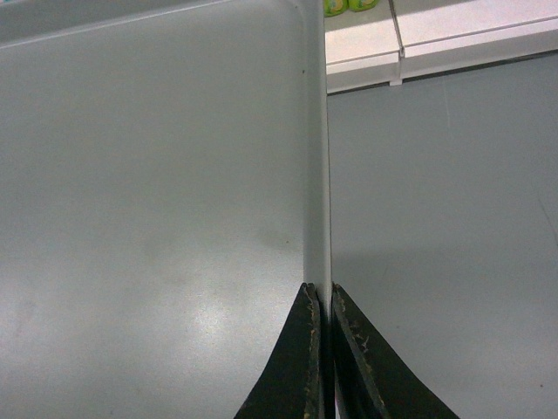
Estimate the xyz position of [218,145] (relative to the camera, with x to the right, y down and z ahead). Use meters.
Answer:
(-0.026, -0.027, 0.133)

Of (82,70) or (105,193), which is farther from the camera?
(82,70)

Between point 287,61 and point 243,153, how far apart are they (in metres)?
0.04

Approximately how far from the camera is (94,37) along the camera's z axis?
0.18 meters

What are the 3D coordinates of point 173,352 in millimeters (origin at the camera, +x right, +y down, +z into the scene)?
(-34, 42, 107)

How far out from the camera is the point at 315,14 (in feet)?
0.48

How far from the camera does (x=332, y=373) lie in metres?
0.09

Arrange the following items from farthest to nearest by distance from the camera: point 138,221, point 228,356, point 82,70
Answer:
point 82,70
point 138,221
point 228,356

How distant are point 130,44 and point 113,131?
5.2 cm

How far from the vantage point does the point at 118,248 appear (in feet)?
0.41

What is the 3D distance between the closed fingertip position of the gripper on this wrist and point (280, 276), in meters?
0.01

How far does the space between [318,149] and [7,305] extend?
125 millimetres

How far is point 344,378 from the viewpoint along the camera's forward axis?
0.08m

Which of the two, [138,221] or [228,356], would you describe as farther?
[138,221]

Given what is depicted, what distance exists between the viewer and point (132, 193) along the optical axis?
0.13 m

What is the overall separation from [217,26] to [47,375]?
0.15 m

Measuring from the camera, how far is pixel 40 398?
11.6 cm

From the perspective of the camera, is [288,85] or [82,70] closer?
[288,85]

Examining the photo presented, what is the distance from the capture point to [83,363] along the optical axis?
0.11 metres

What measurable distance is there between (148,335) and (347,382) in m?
0.07

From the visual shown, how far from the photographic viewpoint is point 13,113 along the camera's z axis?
16.8 cm

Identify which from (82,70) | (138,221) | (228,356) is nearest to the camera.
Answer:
(228,356)

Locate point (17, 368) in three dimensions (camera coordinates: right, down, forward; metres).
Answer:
(-0.093, 0.053, 0.121)

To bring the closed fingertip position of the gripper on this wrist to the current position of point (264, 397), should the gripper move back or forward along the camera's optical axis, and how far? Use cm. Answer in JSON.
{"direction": "back", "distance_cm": 4.0}

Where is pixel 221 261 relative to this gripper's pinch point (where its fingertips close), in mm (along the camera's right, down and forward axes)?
(-30, -8, 14)

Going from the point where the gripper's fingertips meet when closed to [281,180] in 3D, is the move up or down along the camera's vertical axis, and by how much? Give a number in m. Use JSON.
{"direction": "up", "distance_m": 0.035}
